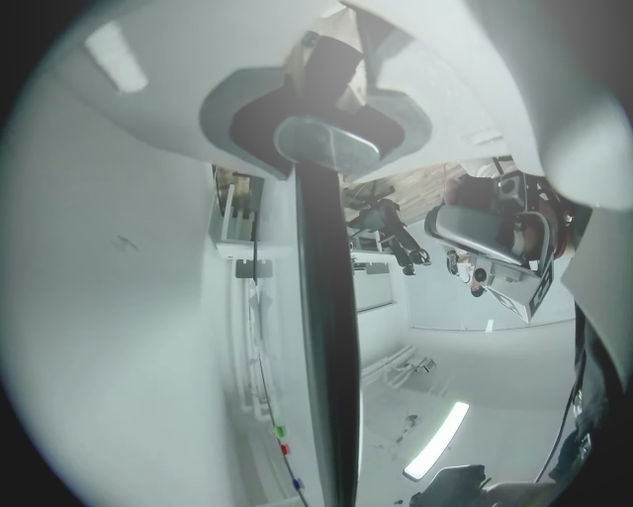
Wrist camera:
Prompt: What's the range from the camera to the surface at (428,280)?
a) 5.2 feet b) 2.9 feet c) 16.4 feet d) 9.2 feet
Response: d

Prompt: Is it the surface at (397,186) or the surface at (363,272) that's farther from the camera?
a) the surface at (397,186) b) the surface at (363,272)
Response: b

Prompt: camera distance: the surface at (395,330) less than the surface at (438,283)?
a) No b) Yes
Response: a

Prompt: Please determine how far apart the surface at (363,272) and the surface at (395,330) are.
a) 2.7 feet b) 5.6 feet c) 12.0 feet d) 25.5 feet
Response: b

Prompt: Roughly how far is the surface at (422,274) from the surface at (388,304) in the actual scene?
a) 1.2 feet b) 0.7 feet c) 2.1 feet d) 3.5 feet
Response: d

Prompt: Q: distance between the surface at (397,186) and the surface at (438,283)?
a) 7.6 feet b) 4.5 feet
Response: a

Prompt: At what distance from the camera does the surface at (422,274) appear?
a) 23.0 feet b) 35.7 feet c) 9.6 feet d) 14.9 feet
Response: c

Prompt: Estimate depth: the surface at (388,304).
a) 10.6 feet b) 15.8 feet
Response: a

